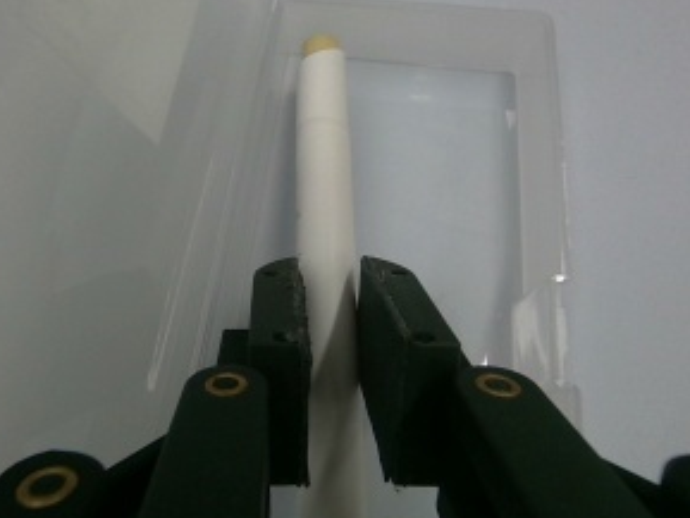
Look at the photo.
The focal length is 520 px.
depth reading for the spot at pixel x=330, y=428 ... 8.7 centimeters
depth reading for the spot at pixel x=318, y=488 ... 8.4 centimeters
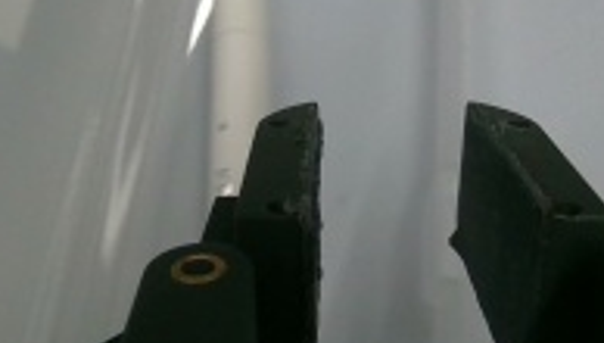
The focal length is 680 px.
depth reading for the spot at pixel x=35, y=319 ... 14.7 centimeters
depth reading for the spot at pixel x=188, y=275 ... 7.1 centimeters
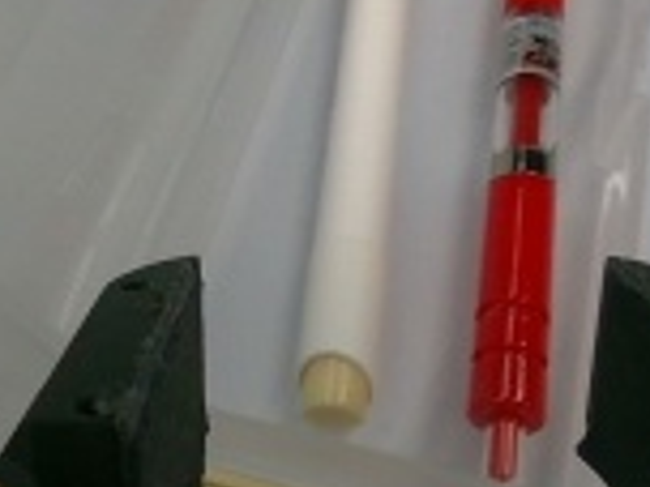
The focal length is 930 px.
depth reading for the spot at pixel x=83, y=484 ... 7.1 centimeters
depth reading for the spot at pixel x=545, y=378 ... 14.0 centimeters
